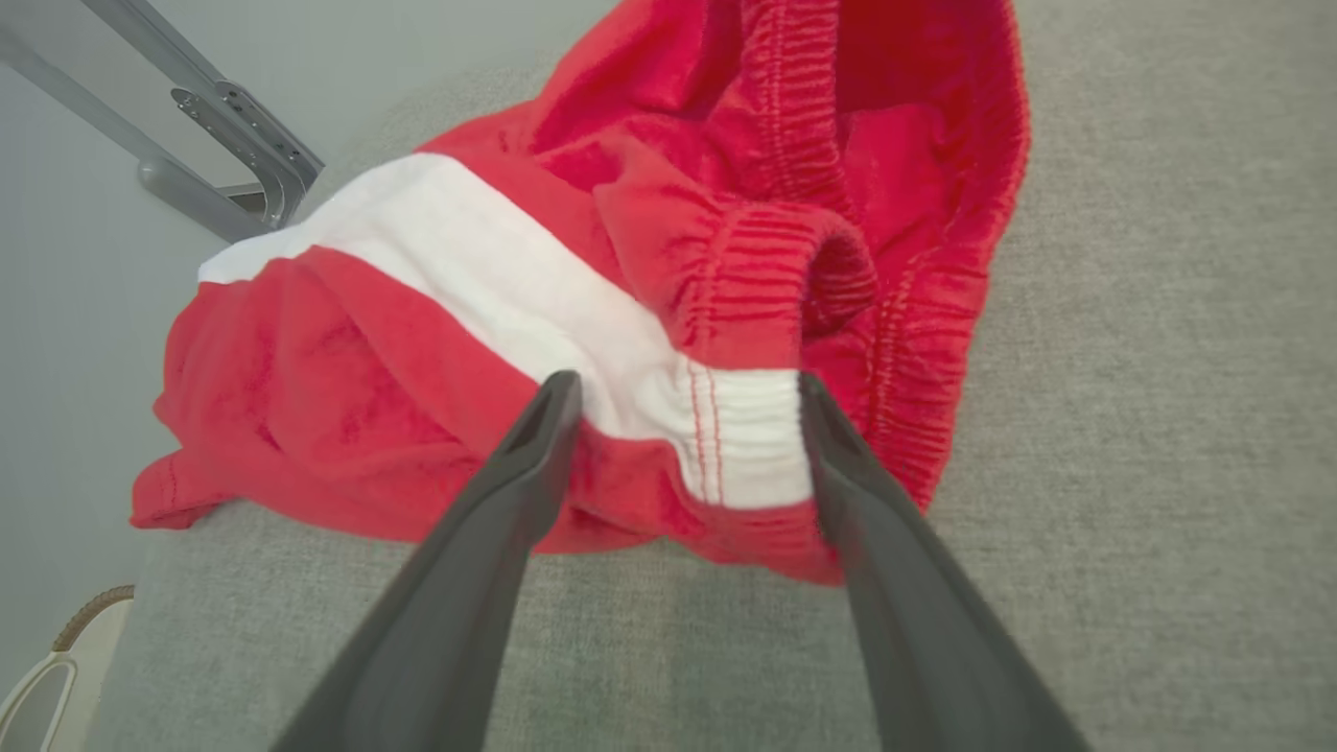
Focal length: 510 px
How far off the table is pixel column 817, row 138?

4 cm

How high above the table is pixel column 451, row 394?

4 cm

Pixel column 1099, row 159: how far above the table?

0 cm

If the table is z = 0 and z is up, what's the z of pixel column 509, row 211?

5 cm

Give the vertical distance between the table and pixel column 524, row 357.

4 cm

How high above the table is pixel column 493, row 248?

5 cm

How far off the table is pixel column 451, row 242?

5 cm

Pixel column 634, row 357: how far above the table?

4 cm

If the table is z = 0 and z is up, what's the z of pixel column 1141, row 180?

0 cm

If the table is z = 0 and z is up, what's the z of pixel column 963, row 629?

6 cm

